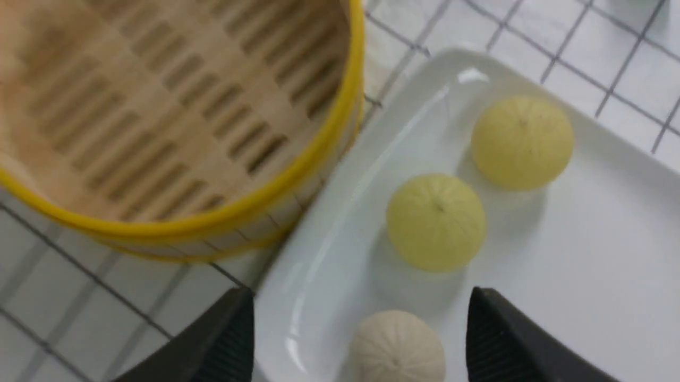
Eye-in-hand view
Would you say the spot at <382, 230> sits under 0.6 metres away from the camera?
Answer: Yes.
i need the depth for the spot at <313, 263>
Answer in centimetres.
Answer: Approximately 27.9 centimetres.
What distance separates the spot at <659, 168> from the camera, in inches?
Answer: Close to 11.4 inches.
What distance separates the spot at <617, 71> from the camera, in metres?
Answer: About 0.322 metres from the camera.
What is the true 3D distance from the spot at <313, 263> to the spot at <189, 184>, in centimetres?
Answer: 8.3 centimetres
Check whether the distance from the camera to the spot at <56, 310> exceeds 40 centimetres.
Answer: No.
